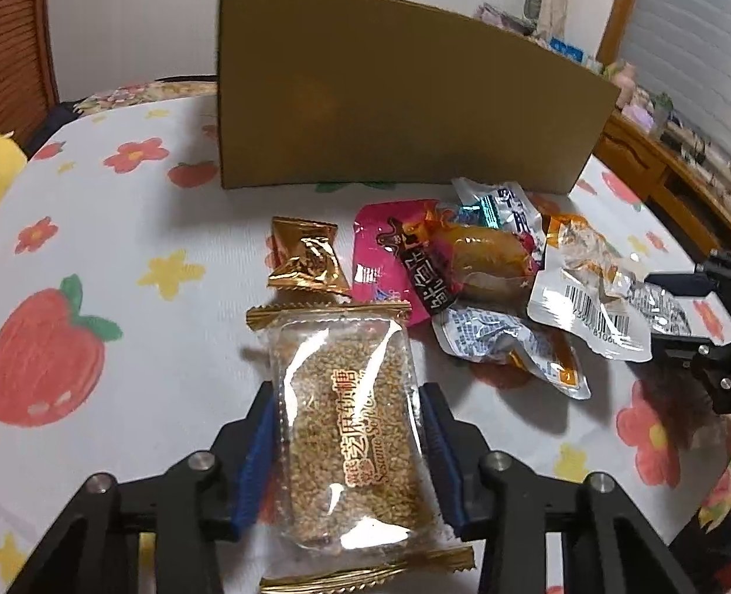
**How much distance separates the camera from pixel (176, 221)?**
~17.8 cm.

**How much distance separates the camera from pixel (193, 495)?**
~5.9 cm.

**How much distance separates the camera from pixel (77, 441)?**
~9.3 cm.

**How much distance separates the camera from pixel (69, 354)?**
~11.4 cm.

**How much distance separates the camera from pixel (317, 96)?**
~17.2 cm.

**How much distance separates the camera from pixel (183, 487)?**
~6.1 cm.

